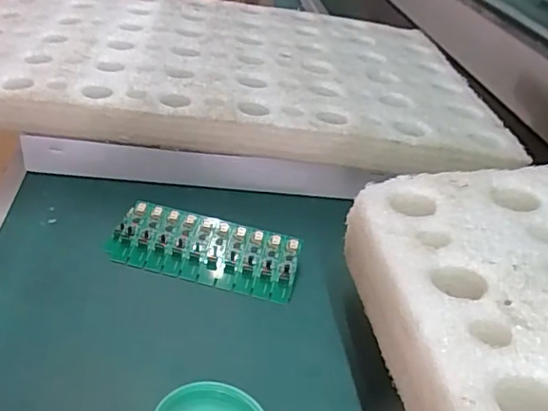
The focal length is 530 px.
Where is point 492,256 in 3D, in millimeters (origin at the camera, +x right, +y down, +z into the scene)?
(108, 27, 285)

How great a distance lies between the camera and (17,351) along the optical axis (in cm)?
30.5

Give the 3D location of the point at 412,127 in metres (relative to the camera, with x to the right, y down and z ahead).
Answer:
(0.118, -0.067, 0.496)

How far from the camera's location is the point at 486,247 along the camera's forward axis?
0.292 metres

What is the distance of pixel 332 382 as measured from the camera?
329 millimetres

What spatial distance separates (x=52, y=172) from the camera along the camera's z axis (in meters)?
0.471

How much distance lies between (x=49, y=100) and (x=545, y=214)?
37.1 centimetres

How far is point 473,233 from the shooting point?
0.991 ft

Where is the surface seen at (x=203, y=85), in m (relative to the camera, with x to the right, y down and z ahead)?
(-0.066, -0.109, 0.493)

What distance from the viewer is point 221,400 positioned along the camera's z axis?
30.1 cm

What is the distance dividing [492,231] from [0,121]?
1.266 ft

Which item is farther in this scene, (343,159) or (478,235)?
(343,159)

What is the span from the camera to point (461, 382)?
0.220 metres

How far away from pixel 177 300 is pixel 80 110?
0.185 meters

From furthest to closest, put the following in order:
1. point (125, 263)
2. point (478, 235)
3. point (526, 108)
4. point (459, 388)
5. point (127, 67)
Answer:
point (526, 108)
point (127, 67)
point (125, 263)
point (478, 235)
point (459, 388)

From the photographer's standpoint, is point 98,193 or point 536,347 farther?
point 98,193

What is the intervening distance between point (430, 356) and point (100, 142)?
33.0cm

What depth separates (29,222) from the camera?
41.6 cm

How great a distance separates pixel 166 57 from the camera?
545mm

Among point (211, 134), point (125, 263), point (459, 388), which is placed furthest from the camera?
point (211, 134)

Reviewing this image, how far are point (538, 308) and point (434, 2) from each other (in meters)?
0.819
